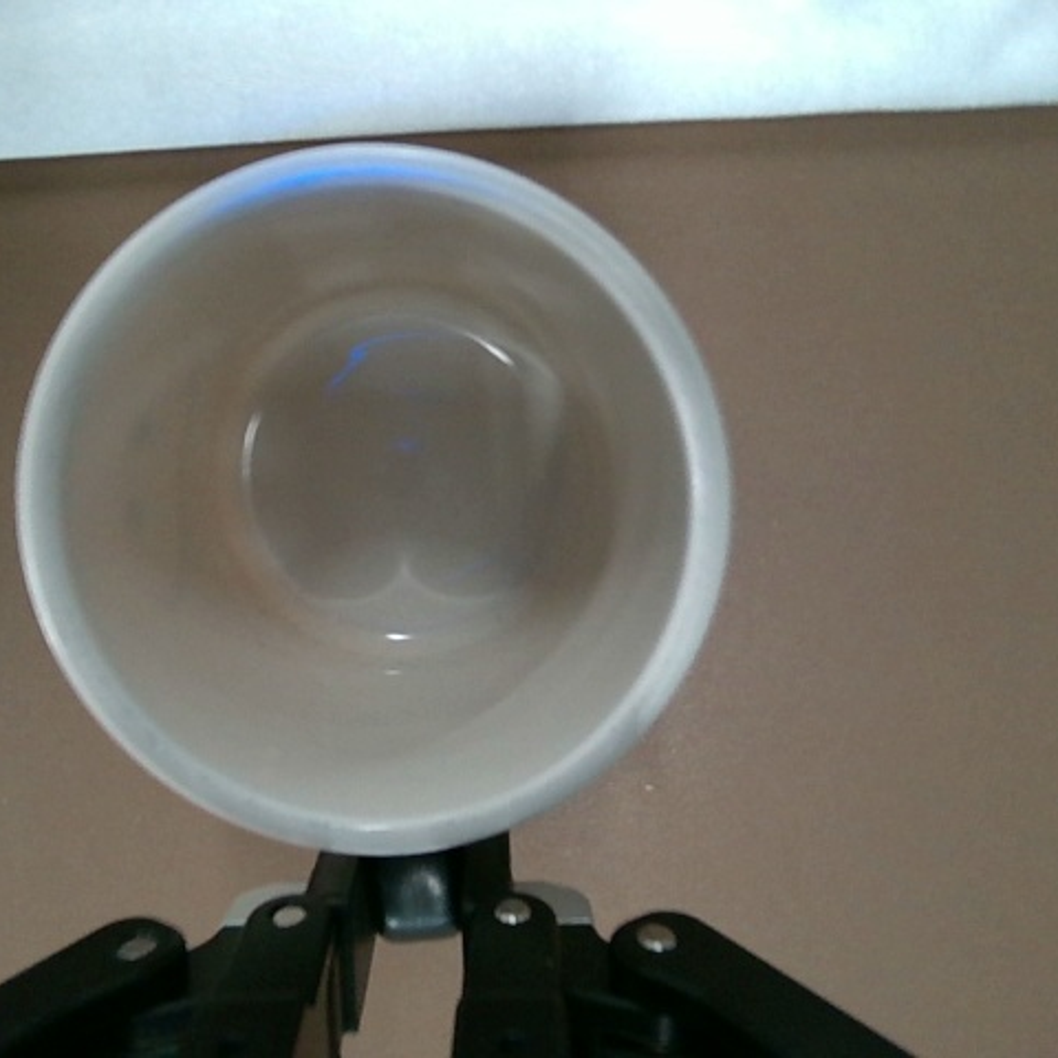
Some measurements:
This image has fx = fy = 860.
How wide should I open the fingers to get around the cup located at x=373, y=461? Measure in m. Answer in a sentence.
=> Measured across, the cup located at x=373, y=461 comes to 0.099 meters.
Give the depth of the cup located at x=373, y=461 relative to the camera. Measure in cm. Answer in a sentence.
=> Relative to the camera, the cup located at x=373, y=461 sits at a depth of 18.5 centimeters.
